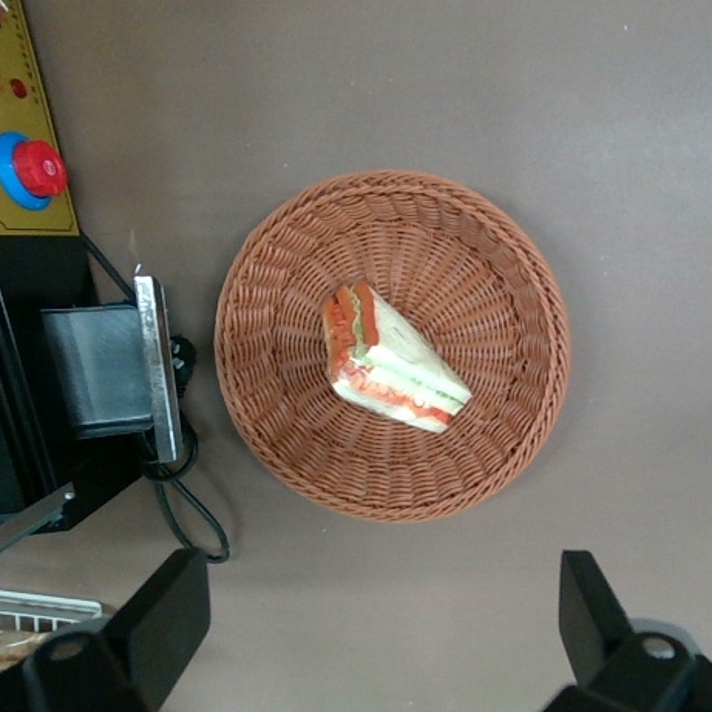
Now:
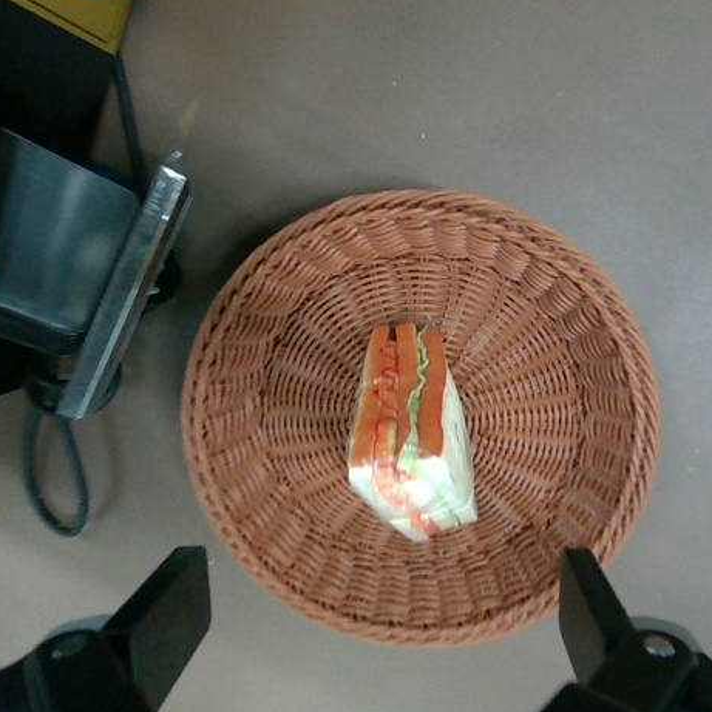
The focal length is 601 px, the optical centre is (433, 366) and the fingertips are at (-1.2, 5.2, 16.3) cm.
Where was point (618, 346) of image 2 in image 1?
[476, 217]
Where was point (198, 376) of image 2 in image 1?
[232, 398]
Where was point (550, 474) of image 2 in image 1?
[504, 335]
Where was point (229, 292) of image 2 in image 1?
[219, 333]
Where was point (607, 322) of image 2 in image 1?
[459, 206]
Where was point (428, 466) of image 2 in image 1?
[375, 354]
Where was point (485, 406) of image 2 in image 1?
[428, 313]
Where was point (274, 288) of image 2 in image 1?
[246, 315]
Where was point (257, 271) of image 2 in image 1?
[227, 309]
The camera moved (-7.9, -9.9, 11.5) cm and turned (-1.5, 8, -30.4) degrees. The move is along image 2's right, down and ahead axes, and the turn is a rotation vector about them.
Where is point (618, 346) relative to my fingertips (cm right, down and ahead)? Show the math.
Match in image 1: (476, 217)
Lens distortion: small
Corrected for the turn = (476, 217) rotated by (1.5, -8, 30.4) degrees = (469, 223)
Parallax in x = 469 − 618 = -149 px
Pixels from centre = 469 − 433 = 36 px
Depth = (focal length × move right − pixels from centre × move ahead) ÷ parallax = (601 × (-7.9) − 36 × 11.5) ÷ (-149) = (-4747.9 − 414) ÷ (-149) = -5161.9 ÷ (-149) = 34.6 cm
Right of the camera = (x − centre x) × depth ÷ focal length = (618 − 433) × 34.6 ÷ 601 = 10.7 cm
Down from the camera = (y − centre y) × depth ÷ focal length = (346 − 366) × 34.6 ÷ 601 = -1.2 cm
Offset = (right, down, depth) − fingertips = (10.7, -1.2, 34.6) − (-1.2, 5.2, 16.3) = (11.9, -6.4, 18.3) cm
Between the fingers? no
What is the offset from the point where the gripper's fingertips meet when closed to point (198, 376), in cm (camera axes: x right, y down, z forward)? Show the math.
Match in image 1: (232, 398)
Lens distortion: small
Corrected for the turn = (232, 398) rotated by (1.5, -8, 30.4) degrees = (154, 249)
Parallax in y = 249 − 376 = -127 px
Pixels from centre = 249 − 366 = -117 px
Depth = (focal length × move down − pixels from centre × move ahead) ÷ parallax = (601 × (-9.9) − (-117) × 11.5) ÷ (-127) = (-5949.9 − (-1345.5)) ÷ (-127) = -4604.4 ÷ (-127) = 36.3 cm
Right of the camera = (x − centre x) × depth ÷ focal length = (198 − 433) × 36.3 ÷ 601 = -14.2 cm
Down from the camera = (y − centre y) × depth ÷ focal length = (376 − 366) × 36.3 ÷ 601 = 0.6 cm
Offset = (right, down, depth) − fingertips = (-14.2, 0.6, 36.3) − (-1.2, 5.2, 16.3) = (-13.0, -4.6, 20.0) cm
Between the fingers? no
